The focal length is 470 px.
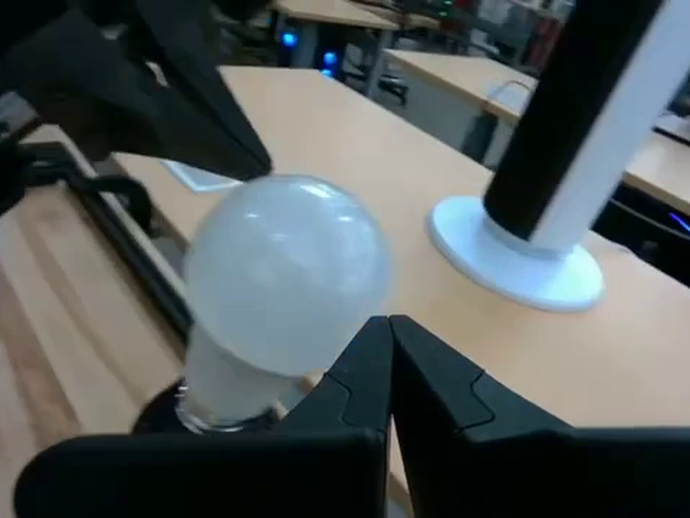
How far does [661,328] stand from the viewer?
69.7 centimetres

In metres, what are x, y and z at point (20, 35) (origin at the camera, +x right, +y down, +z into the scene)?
(-0.107, -0.074, 0.156)

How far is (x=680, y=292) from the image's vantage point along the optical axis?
81.4 centimetres

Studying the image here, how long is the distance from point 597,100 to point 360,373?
2.000 feet

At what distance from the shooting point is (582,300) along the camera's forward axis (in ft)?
2.225

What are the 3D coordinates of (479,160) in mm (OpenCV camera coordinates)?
(473, -346, 1648)

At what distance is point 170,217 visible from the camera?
60.3 centimetres

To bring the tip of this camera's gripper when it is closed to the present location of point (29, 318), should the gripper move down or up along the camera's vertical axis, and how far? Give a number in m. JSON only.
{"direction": "down", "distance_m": 0.036}

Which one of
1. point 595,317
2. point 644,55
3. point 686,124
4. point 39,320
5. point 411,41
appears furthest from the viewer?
point 411,41

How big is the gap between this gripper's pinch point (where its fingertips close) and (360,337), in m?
0.019

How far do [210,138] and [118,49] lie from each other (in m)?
0.042

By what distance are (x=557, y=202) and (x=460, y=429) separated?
65.1 cm

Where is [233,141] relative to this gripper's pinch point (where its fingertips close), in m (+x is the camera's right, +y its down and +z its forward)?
(-0.052, -0.060, 0.060)

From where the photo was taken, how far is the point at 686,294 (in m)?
0.814

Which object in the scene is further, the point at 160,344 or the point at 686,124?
the point at 686,124

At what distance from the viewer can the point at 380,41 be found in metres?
2.950

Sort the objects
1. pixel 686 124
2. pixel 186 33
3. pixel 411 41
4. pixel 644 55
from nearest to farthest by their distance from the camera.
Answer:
1. pixel 186 33
2. pixel 644 55
3. pixel 686 124
4. pixel 411 41

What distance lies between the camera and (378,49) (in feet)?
9.798

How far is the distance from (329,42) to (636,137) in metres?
2.549

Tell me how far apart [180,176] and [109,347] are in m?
0.330

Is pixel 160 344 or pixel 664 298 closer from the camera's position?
pixel 160 344

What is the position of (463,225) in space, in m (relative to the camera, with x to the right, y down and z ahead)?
(0.190, -0.054, 0.752)

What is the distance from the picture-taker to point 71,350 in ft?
1.366

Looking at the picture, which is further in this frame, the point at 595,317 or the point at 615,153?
the point at 595,317

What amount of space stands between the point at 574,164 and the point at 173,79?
0.565 metres

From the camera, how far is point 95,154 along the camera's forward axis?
0.192 m

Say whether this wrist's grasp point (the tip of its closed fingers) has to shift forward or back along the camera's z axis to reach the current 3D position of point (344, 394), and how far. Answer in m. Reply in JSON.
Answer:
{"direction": "back", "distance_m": 0.040}
